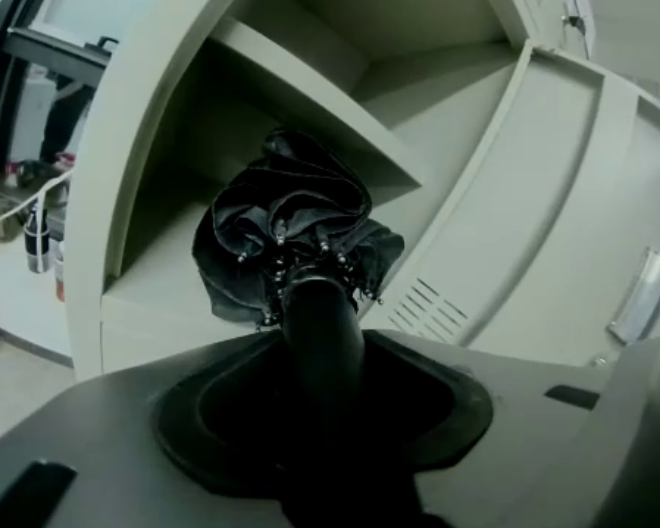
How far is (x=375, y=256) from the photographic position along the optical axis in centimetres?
13.0

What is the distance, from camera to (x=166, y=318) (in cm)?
14.8

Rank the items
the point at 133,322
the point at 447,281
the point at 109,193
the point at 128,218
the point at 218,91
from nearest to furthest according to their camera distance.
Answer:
the point at 109,193
the point at 128,218
the point at 133,322
the point at 447,281
the point at 218,91

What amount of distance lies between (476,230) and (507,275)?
2.12 inches

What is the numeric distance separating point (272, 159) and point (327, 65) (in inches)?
18.39

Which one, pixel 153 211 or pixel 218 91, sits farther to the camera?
pixel 218 91

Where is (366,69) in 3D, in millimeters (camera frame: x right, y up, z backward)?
(99, 465, -411)

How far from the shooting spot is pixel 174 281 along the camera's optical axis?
17.0 cm

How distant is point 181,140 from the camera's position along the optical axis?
35.8cm

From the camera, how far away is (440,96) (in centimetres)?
25.2

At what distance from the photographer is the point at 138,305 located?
13.2cm

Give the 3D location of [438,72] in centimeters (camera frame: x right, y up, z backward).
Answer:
(18.2, 29.5, -25.5)

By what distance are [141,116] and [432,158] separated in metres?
0.30

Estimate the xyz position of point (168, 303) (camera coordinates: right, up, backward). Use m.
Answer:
(-0.125, -0.035, -0.151)

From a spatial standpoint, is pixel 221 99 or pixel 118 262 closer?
pixel 118 262

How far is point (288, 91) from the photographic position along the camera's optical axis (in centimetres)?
16.3

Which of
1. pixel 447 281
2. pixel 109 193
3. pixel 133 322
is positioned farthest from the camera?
pixel 447 281

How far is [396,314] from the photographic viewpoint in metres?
0.25

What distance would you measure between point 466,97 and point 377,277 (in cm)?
28.7

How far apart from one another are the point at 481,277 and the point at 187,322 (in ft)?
0.87

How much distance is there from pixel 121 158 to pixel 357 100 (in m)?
0.49

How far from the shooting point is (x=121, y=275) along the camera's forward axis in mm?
134
